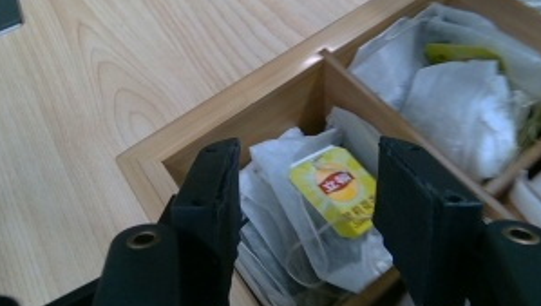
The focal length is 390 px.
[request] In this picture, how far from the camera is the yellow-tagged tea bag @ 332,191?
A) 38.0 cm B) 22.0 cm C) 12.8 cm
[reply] C
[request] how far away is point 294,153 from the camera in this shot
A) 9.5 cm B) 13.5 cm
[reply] B
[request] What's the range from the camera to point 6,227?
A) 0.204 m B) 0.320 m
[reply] A
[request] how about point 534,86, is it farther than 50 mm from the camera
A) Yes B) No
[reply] A
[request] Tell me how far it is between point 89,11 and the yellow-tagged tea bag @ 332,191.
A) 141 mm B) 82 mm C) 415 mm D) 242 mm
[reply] D
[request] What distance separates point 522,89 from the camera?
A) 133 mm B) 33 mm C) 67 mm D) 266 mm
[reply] A
